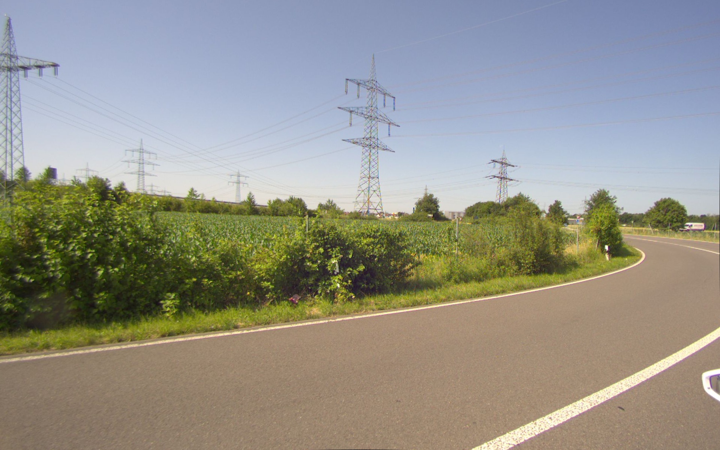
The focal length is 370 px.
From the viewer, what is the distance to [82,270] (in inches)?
242

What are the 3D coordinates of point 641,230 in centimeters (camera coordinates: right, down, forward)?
(4214, 32, 5576)

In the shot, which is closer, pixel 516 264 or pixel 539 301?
pixel 539 301

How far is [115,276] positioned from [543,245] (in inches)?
526

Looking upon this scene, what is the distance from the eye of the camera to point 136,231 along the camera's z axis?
6.65 meters

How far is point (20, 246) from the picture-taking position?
19.1 feet

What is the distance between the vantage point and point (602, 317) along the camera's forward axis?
6706 mm

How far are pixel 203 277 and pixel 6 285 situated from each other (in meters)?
2.83

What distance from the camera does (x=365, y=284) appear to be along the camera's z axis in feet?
29.8

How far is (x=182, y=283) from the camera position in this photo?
682cm

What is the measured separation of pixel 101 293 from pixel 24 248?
4.19ft

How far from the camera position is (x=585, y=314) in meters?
6.96

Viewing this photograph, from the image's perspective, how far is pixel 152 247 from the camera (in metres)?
6.95

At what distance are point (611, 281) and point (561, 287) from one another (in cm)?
273

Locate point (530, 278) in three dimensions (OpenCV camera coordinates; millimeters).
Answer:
(5157, 1513, 11378)

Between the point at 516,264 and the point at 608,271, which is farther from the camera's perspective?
the point at 608,271

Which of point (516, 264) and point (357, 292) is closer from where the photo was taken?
point (357, 292)

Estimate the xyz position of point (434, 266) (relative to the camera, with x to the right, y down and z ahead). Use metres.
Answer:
(2.12, 1.09, 10.90)

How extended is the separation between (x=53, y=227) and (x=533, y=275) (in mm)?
12547

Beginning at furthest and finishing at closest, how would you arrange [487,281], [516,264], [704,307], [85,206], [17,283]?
[516,264], [487,281], [704,307], [85,206], [17,283]

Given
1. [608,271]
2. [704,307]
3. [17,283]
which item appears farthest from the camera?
[608,271]

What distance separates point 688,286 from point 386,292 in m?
8.80

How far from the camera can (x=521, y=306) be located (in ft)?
25.5
